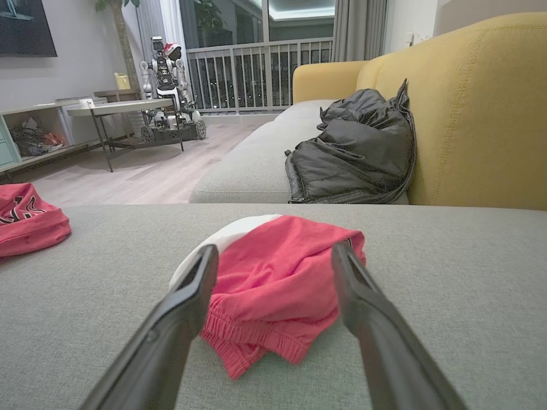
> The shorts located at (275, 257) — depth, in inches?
The depth is 9.5 in.
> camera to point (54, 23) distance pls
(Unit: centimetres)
About 239.9 cm from the camera.
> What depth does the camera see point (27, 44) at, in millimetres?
I'd say 2131 mm.
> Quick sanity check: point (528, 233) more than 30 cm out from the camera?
yes
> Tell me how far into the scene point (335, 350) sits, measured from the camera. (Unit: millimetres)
Around 231 mm.
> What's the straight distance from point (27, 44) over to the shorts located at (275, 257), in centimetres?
My estimate is 301.5 cm.
